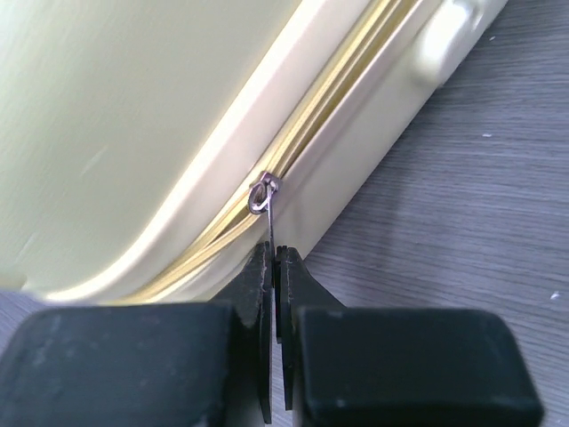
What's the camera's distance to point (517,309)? Roughly 7 inches from the viewpoint.
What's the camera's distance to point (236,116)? Roughly 4 inches from the viewpoint.
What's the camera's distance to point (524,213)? Roughly 7 inches from the viewpoint.
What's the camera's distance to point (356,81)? Roughly 4 inches from the viewpoint.
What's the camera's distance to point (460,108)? Roughly 8 inches from the viewpoint.
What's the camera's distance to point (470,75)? Roughly 8 inches from the viewpoint.
